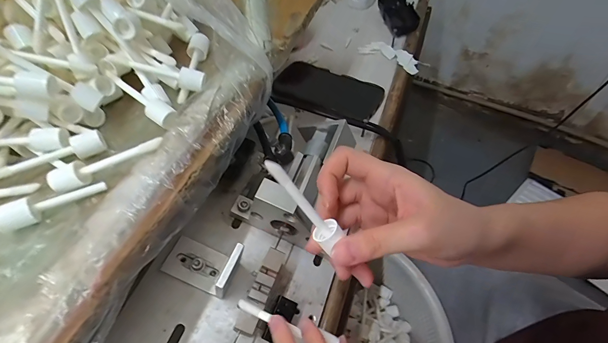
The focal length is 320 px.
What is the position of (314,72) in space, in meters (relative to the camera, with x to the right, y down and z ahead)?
(0.018, -0.163, 0.517)

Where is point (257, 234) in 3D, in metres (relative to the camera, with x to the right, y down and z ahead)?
(-0.047, 0.063, 0.315)

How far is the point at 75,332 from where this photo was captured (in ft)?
0.57

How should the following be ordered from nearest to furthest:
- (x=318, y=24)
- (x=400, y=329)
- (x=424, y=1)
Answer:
(x=400, y=329) → (x=318, y=24) → (x=424, y=1)

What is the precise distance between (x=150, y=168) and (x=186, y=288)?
11.9 centimetres

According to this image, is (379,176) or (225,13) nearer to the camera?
(379,176)

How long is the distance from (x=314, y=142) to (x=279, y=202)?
10.0 centimetres

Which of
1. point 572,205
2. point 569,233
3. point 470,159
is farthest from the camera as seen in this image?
point 470,159

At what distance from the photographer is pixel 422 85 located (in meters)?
1.54

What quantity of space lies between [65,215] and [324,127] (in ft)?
0.79

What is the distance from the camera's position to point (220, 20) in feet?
0.88

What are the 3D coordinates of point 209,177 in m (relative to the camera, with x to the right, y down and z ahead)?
(-0.075, 0.005, 0.251)

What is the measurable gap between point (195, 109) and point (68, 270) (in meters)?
0.14

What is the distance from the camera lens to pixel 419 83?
1541mm

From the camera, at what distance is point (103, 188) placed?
23.1cm

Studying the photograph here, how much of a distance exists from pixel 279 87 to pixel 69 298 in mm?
404

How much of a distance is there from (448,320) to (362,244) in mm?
340

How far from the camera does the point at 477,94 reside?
136.7 cm

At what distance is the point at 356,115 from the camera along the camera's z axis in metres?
0.47

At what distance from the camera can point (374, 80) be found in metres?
0.49

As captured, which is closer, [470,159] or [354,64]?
[354,64]

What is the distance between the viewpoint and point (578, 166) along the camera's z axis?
1.27 m

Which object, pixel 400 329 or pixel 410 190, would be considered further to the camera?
pixel 400 329
